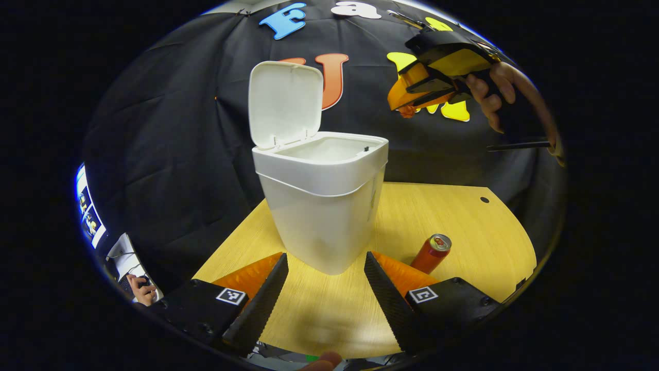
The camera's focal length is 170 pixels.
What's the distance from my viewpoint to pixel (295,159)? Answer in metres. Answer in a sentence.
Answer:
Pixel (295,159) sits 0.198 m from the camera.
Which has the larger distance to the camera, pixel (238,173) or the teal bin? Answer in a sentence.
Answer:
I can't find the teal bin in this picture.
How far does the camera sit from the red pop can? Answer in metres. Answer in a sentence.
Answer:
The depth of the red pop can is 0.245 m.
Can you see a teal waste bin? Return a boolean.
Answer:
false
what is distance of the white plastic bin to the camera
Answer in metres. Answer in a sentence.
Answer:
The depth of the white plastic bin is 0.204 m.
